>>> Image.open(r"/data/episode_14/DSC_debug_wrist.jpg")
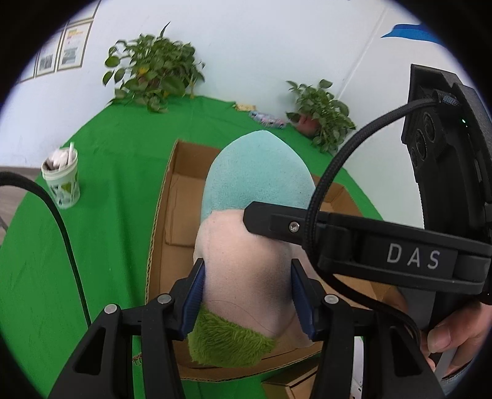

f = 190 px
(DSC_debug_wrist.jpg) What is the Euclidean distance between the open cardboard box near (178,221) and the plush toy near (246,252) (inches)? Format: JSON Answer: {"answer_in": 7.6}
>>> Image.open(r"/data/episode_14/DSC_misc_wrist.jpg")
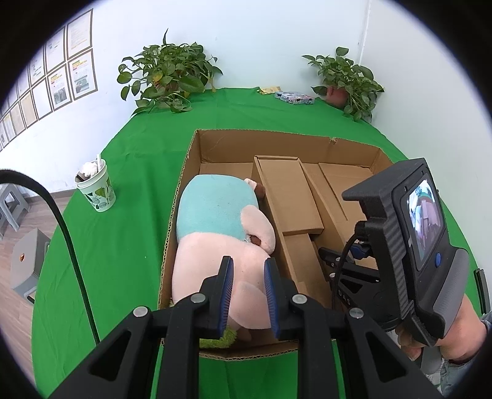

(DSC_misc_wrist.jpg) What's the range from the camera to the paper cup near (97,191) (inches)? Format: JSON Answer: {"answer_in": 9.6}
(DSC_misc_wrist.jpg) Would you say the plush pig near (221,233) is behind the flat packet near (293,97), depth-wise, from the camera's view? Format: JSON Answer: {"answer": false}
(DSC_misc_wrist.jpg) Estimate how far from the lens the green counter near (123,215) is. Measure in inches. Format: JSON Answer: {"answer_in": 10.8}
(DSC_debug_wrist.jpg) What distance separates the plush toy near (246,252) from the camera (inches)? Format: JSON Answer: {"answer_in": 4.2}
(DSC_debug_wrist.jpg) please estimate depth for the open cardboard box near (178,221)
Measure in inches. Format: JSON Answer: {"answer_in": 10.6}
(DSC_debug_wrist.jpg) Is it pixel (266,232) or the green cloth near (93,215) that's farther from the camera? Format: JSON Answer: {"answer": "green cloth near (93,215)"}
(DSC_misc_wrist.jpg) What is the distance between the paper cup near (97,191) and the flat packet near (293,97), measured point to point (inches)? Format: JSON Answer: {"answer_in": 33.0}
